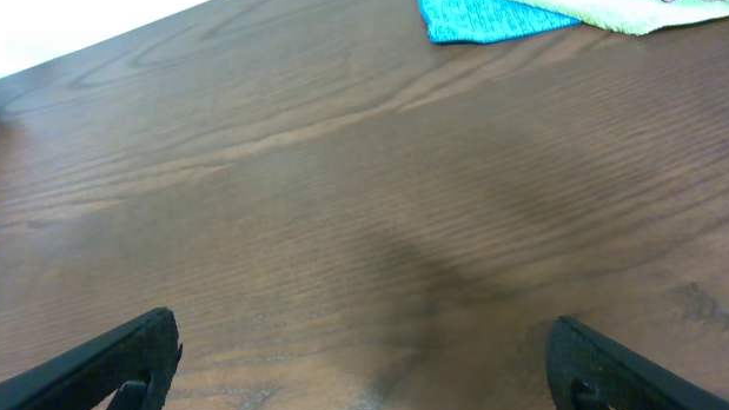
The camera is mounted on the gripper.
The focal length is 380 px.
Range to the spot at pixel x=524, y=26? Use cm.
roughly 31.4 cm
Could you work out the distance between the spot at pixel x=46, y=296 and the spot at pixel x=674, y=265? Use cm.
roughly 40.7 cm
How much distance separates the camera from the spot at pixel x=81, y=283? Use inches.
roughly 11.1 in
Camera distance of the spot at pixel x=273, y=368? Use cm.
roughly 20.9 cm
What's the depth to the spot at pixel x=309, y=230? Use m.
roughly 0.257 m
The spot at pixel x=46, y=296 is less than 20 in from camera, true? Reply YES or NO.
YES
